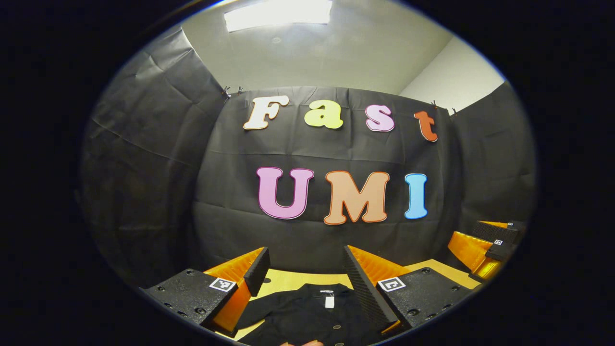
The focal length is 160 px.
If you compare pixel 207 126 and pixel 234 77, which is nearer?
pixel 207 126

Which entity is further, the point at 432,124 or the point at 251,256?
the point at 432,124

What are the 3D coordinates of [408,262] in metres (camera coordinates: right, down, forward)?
(0.573, 0.566, 0.579)

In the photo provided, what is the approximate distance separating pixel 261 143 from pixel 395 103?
93.8 cm

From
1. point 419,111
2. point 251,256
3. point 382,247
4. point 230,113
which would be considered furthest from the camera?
point 230,113

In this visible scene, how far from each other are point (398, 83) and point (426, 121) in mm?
1429

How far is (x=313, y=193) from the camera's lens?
2.399 ft

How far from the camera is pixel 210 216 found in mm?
723

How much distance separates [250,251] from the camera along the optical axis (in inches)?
26.40

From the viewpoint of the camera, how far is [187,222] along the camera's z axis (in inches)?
25.80

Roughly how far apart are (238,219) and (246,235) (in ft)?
0.339

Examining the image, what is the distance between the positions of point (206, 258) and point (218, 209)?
1.281ft

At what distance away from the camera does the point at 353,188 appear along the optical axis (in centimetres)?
70.1

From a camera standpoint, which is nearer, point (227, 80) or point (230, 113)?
point (230, 113)

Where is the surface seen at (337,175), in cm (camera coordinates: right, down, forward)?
(14.5, 0.5, 71.9)

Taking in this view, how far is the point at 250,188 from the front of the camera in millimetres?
775

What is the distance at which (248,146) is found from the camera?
854 mm

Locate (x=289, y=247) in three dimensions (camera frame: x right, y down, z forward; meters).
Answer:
(-0.087, 0.412, 0.675)

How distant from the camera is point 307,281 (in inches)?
21.17

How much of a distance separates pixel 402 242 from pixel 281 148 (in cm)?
89.6

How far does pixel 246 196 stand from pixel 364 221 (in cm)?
62.1

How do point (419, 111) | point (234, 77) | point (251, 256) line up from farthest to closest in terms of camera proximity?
point (234, 77), point (419, 111), point (251, 256)

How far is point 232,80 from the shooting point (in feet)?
5.756
